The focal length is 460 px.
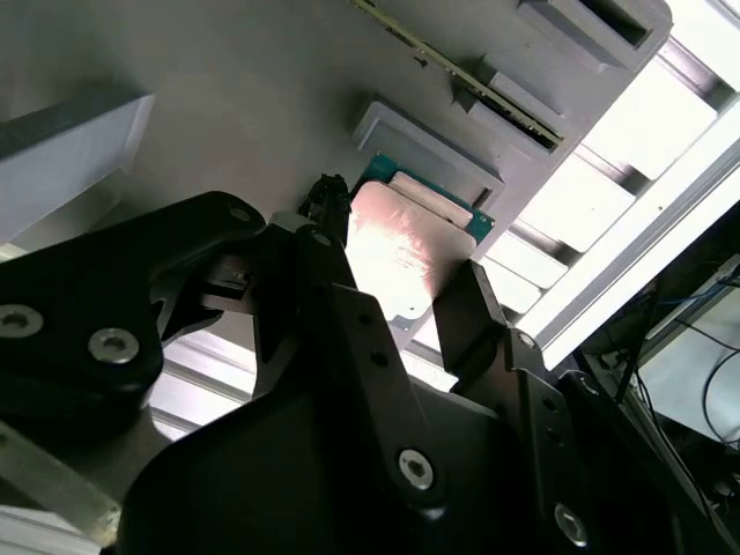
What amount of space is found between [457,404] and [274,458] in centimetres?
4.0

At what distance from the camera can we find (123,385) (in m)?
0.062

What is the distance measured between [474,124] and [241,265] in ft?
0.344

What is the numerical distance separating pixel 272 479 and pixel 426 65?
0.141 m

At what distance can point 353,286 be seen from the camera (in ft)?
0.340

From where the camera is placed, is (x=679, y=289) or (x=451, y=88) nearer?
(x=451, y=88)

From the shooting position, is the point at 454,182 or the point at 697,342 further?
the point at 697,342

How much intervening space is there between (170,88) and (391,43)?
3.13 inches

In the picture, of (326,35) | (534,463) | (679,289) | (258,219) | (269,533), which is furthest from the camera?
(679,289)

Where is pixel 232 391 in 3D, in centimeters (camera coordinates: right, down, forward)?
(-7.5, 6.5, 25.4)

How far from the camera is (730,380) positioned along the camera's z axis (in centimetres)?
120.4

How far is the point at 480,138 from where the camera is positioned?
0.169 metres

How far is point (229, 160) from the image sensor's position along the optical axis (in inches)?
6.92

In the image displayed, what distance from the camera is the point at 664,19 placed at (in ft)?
0.421

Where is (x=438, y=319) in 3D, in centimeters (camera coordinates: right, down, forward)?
(2.4, 1.5, 15.5)

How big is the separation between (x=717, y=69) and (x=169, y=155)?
0.204m

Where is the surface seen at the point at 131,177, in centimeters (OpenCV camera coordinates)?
(-9.4, -3.8, 18.0)

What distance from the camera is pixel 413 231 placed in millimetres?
145

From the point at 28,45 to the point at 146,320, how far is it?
0.145 metres

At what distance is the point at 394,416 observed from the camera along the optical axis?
70 millimetres

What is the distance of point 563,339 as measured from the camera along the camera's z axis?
0.750ft

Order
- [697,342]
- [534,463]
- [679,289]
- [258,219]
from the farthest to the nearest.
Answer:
[697,342], [679,289], [258,219], [534,463]
